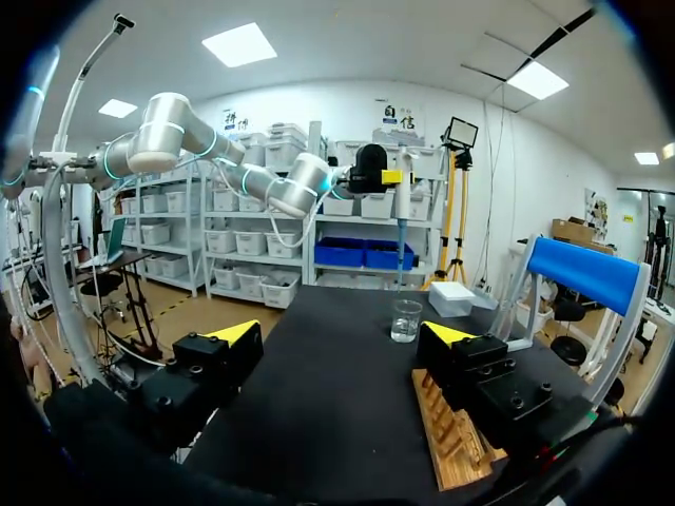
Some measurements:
Which sits further from the lens, the spot at x=238, y=139 or the spot at x=333, y=395?
Options: the spot at x=238, y=139 | the spot at x=333, y=395
the spot at x=238, y=139
At what distance from the camera does the spot at x=483, y=132 appear?
Options: 4.6 ft | 6.8 ft
6.8 ft
What's the depth of the spot at x=218, y=236 in this frame?
Options: 1.9 ft | 6.5 ft | 3.5 ft | 1.0 ft
6.5 ft
From the camera's point of view, is the spot at x=374, y=395 or the spot at x=399, y=82 farther away?
Options: the spot at x=399, y=82 | the spot at x=374, y=395
the spot at x=399, y=82
Let me know the depth of the spot at x=245, y=90.
Options: 12.8 ft | 7.3 ft
7.3 ft
Using depth, how far is the spot at x=333, y=395 from the spot at x=238, y=139?
Options: 14.1 ft | 3.8 ft | 7.3 ft
7.3 ft
